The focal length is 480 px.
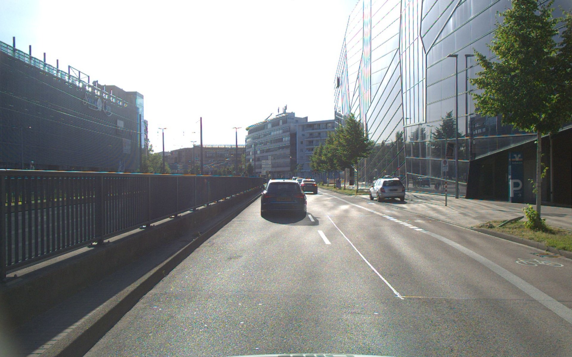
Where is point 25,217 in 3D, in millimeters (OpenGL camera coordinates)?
(-2678, -409, -4863)

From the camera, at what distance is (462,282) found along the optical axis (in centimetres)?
712

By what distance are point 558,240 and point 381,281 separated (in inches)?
235

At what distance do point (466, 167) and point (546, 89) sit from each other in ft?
59.2

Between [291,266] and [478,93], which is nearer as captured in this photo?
[291,266]

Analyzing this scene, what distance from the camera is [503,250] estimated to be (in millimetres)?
10308

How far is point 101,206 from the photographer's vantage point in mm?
6868

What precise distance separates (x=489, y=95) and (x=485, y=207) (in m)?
8.41

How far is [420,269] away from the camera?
808 cm

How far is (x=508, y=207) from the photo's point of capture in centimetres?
2022

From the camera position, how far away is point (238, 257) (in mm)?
8987

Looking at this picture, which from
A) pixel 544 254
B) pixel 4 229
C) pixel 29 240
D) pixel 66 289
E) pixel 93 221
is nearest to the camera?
pixel 4 229

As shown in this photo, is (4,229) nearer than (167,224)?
Yes

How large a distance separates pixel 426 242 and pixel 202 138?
56.3 m

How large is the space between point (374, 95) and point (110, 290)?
56599 mm

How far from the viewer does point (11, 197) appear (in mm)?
4576

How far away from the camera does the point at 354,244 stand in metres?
11.0

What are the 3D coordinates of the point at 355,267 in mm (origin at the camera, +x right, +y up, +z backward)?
(1104, -1496, -8182)

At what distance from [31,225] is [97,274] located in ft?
4.73

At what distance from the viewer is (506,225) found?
14.1 m

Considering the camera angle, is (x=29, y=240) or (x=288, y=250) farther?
(x=288, y=250)

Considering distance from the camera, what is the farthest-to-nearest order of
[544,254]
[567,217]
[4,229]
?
[567,217] > [544,254] > [4,229]

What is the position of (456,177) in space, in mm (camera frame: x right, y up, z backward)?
(10493, -112, -30403)
